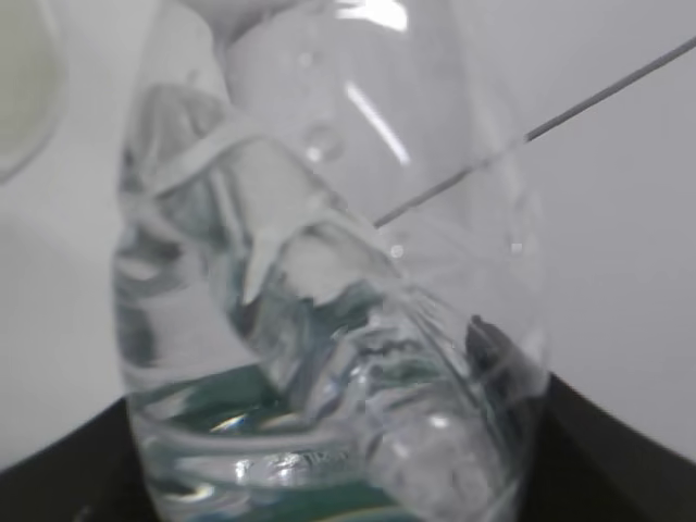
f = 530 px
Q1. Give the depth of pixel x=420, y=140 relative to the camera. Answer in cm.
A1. 31.1 centimeters

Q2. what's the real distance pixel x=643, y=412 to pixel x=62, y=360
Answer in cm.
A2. 31.1 centimeters

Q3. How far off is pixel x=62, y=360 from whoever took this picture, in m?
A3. 0.228 meters

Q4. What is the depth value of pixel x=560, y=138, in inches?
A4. 11.7 inches

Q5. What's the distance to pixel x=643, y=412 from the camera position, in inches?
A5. 12.4 inches

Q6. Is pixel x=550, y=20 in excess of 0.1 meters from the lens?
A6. yes

